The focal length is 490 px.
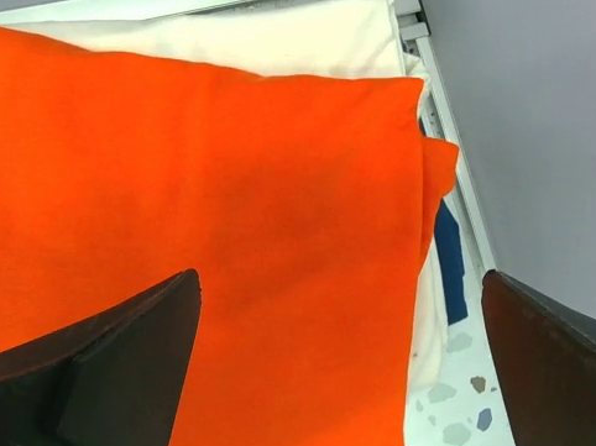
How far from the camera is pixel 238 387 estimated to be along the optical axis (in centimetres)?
23.2

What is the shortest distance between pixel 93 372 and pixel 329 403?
17.1cm

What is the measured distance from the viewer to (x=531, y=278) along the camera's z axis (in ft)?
1.113

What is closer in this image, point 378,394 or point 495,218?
point 378,394

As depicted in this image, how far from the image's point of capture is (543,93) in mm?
281

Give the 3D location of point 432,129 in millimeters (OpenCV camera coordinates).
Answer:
(100, -70, 354)

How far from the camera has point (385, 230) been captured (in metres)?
0.254

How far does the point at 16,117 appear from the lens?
22.7 centimetres

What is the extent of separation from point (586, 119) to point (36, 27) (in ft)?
0.941

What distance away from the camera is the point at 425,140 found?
25.7cm

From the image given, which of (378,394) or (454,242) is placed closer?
(378,394)

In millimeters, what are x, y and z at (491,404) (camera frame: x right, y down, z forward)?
(139, 131, 338)

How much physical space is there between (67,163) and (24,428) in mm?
182

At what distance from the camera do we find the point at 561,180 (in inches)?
11.30

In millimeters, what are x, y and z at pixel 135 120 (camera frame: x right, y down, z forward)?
(-77, -49, 239)

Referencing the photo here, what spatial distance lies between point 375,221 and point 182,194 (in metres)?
0.098

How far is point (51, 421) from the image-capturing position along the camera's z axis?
0.255 ft

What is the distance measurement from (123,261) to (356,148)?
0.129 meters

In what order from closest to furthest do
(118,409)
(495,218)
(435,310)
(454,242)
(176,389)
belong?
(118,409)
(176,389)
(435,310)
(454,242)
(495,218)

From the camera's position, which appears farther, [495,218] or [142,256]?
[495,218]

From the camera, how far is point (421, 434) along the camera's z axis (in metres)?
0.324

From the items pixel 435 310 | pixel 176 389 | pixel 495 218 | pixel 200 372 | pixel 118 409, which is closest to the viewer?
pixel 118 409

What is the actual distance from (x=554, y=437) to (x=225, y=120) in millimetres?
201
